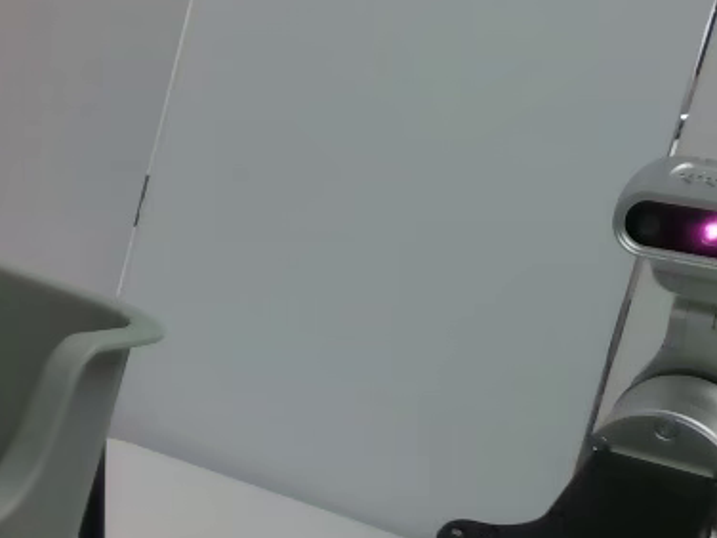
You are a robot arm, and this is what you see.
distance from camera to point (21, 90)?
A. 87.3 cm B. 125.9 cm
A
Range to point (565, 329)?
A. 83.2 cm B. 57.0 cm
A
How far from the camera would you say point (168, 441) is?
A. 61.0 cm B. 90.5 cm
B
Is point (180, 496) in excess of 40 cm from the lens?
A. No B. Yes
B
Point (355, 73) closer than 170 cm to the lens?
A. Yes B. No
A
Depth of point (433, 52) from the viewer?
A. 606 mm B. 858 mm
B
